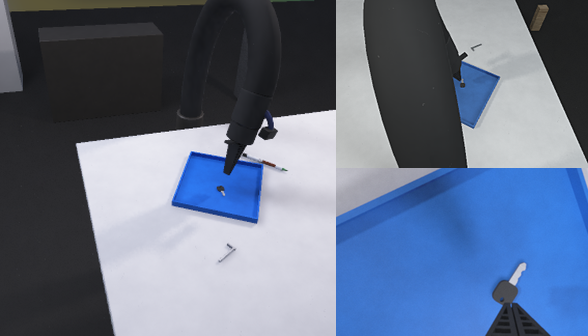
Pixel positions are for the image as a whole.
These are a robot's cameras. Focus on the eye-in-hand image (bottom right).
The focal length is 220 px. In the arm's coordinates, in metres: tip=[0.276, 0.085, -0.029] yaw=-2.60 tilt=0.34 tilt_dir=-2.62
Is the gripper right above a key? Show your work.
Key: at (508, 287)
Spot straight below the gripper: (488, 292)
Error right in the picture ≈ 0.016 m
Error up in the picture ≈ 0.003 m
Picture right, in the arm's axes = (cos(yaw), sin(yaw)) = (cos(-2.60), sin(-2.60)) = (-0.857, -0.516)
Picture up, in the arm's axes = (-sin(yaw), cos(yaw)) = (0.516, -0.857)
Move = error right * picture right + error up * picture up = 0.016 * (-0.857, -0.516) + 0.003 * (0.516, -0.857) = (-0.012, -0.011) m
Target = tip + move = (0.276, 0.085) + (-0.012, -0.011) = (0.264, 0.074) m
Distance to move = sqrt((-0.012)^2 + (-0.011)^2) = 0.016 m
Lined up (within 0.02 m)? 0.016 < 0.02, so yes
